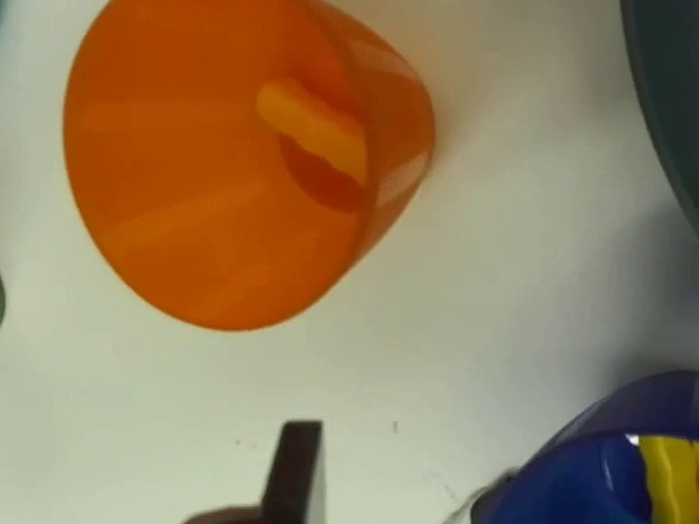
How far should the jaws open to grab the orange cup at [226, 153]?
3.1 inches
